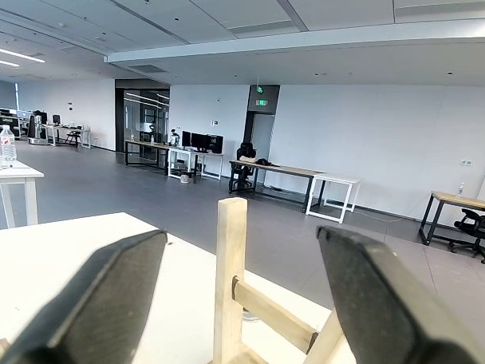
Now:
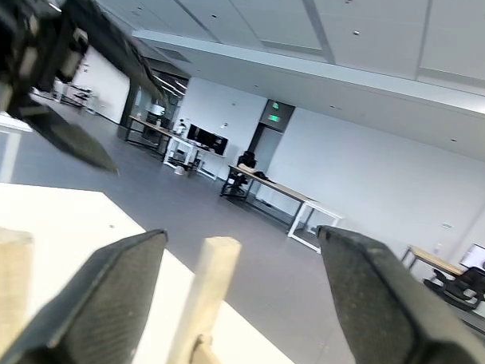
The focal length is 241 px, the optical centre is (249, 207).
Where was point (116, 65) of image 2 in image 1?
moved
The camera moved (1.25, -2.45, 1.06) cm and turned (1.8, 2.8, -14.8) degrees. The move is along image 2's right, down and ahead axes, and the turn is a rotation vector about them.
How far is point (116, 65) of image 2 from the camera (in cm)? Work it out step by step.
Same point in image 1: it moved, so can't triangulate
Estimated depth: about 17.2 cm
